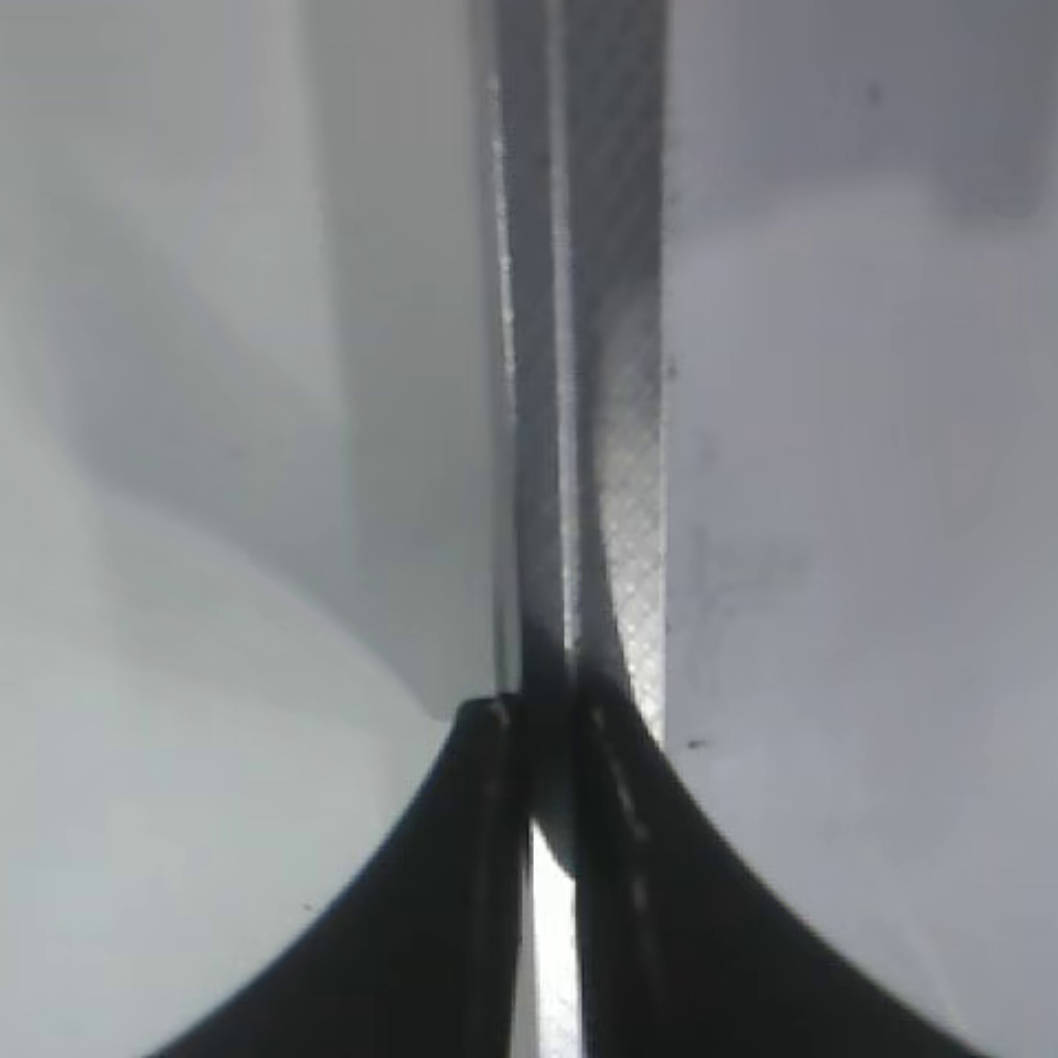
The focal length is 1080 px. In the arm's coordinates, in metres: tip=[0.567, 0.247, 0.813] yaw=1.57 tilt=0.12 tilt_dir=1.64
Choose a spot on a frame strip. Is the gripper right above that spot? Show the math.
Frame strip: at (607, 397)
Going straight down, the gripper lands at: (536, 730)
Offset right in the image ~ 0.007 m
Offset up in the image ~ 0.044 m
Image right, in the arm's axes = (cos(yaw), sin(yaw)) = (cos(1.57), sin(1.57)) = (0.001, 1.000)
Image up, in the arm's axes = (-sin(yaw), cos(yaw)) = (-1.000, 0.001)
Move = offset right * image right + offset up * image up = 0.007 * (0.001, 1.000) + 0.044 * (-1.000, 0.001) = (-0.044, 0.007) m
New position = tip + move = (0.567, 0.247) + (-0.044, 0.007) = (0.523, 0.254) m
Length of the move = sqrt((-0.044)**2 + 0.007**2) = 0.045 m
Lined up (within 0.02 m)? 0.045 >= 0.02, so no
